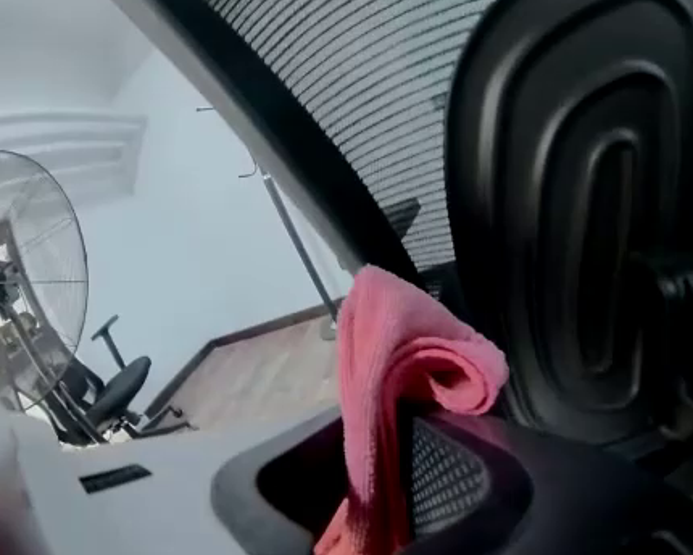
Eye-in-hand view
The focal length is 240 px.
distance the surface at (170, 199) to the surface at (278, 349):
1.3 m
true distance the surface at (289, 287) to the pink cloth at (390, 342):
1.7 m
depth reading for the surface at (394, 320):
0.1 m
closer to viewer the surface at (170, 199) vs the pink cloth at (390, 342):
The pink cloth at (390, 342)
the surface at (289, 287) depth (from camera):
1.7 m
